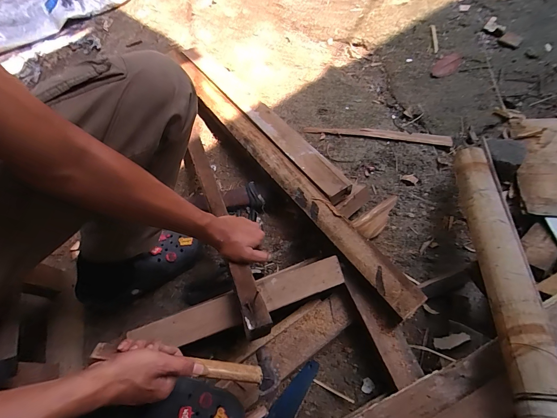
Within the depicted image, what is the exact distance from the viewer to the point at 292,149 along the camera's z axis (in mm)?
707

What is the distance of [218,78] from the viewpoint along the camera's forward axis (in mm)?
897

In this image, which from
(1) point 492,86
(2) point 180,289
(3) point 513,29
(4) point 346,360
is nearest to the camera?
(4) point 346,360

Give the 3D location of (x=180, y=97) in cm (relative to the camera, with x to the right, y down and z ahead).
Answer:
(-12.8, -14.6, 39.1)

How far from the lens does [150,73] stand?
38.4 cm

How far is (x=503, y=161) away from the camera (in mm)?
680

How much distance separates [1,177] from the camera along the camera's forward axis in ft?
1.124

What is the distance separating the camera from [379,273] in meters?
0.533

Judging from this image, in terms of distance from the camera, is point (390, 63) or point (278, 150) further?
point (390, 63)

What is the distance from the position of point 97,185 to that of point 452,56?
108.4 cm

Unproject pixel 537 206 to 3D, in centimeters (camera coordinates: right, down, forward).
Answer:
(56.0, -0.6, 64.6)

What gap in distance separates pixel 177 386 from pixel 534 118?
1.040m

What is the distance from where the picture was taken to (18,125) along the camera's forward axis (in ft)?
0.833

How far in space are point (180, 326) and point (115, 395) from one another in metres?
0.187

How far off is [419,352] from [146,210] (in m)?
0.534

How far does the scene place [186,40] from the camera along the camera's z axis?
1.059 m

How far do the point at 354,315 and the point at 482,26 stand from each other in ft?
3.473

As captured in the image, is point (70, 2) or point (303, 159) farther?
point (70, 2)

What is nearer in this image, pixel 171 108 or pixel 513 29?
pixel 171 108

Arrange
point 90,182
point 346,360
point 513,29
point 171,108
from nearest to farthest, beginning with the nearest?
point 90,182
point 171,108
point 346,360
point 513,29

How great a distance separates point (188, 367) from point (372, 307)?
0.327m

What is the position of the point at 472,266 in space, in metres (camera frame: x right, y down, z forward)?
(0.356, 0.105, 0.549)

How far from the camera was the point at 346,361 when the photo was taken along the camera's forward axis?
1.855 ft
